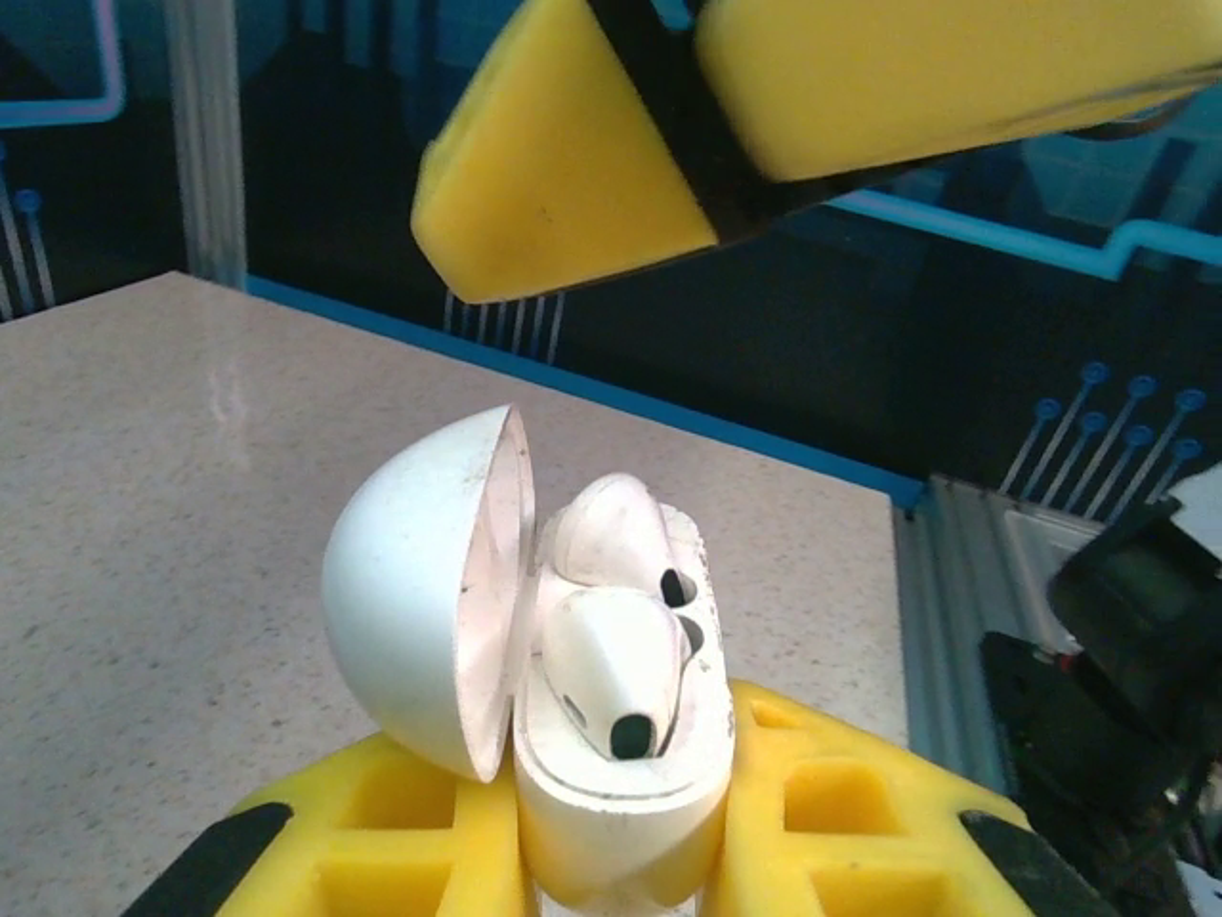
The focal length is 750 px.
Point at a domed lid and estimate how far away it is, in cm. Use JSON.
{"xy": [430, 595], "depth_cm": 5.9}
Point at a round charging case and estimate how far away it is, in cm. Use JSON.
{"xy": [621, 791], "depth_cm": 6.0}
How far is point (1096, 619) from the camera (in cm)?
32.5
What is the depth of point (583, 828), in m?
0.06
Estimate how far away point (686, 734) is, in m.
0.06
